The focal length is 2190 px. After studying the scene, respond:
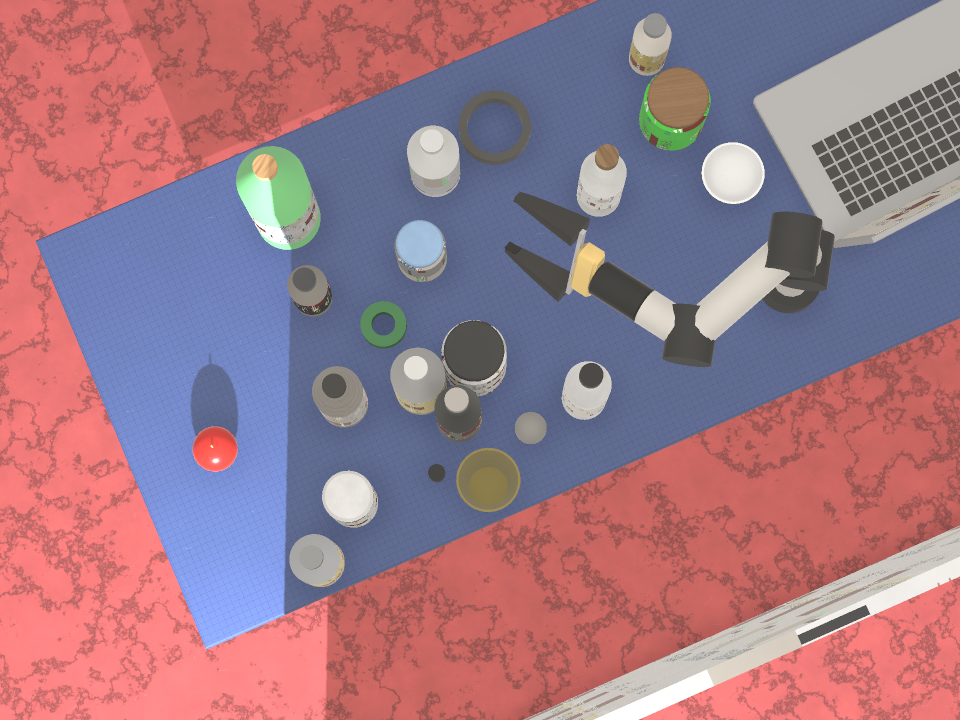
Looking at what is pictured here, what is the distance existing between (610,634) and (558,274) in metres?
0.965

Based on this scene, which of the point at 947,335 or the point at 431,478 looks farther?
the point at 947,335

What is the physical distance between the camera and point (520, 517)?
12.076 feet

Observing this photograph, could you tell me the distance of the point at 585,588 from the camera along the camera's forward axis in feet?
12.019

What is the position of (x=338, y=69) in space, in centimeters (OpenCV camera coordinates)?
(-24.5, -50.2, 379.1)

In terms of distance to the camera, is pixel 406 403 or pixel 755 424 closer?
pixel 406 403

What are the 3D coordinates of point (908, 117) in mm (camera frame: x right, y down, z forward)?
(583, -330, 2982)

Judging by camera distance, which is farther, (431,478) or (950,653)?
(950,653)

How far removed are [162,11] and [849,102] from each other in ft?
4.465

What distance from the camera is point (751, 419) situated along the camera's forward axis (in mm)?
3701

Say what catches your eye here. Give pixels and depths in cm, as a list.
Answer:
- can (350, 499): 280.5 cm
- bottle (586, 390): 275.3 cm

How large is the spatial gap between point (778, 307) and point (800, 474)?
81.4 cm

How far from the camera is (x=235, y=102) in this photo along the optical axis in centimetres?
378.4

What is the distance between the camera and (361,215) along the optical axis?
2.981 meters

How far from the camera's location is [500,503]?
9.483 ft

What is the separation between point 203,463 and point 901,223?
0.956 metres

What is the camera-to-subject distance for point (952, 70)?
2.991m

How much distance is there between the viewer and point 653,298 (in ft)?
9.129
